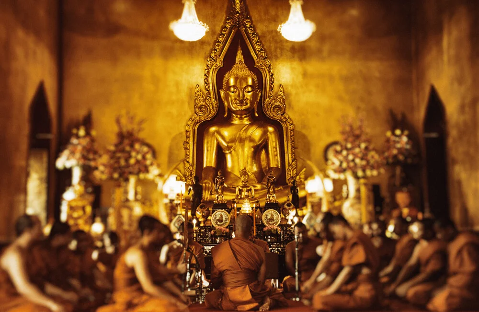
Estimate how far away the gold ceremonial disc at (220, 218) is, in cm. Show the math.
Opposite edges: (210, 218), (230, 218)
True size ≈ 24.6 cm
Size in pixels = 230 − 210 = 20 px
Focal length ≈ 500 px
Distance from the camera = focal length × true size ÷ size in pixels = 500 × 24.6 ÷ 20 = 615.0 cm
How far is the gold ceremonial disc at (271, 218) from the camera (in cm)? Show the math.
Opposite edges: (261, 217), (280, 217)
True size ≈ 24.2 cm
Size in pixels = 280 − 261 = 19 px
Distance from the camera = focal length × true size ÷ size in pixels = 500 × 24.2 ÷ 19 = 636.8 cm
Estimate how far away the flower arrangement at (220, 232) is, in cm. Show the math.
Opposite edges: (210, 233), (229, 229)
True size ≈ 24.0 cm
Size in pixels = √((229 − 210)² + (233 − 229)²) = 19 px
Distance from the camera = focal length × true size ÷ size in pixels = 500 × 24.0 ÷ 19 = 631.6 cm
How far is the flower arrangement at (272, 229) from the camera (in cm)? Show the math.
Opposite edges: (263, 230), (280, 229)
True size ≈ 22.3 cm
Size in pixels = √((280 − 263)² + (230 − 229)²) = 17 px
Distance from the camera = focal length × true size ÷ size in pixels = 500 × 22.3 ÷ 17 = 655.9 cm
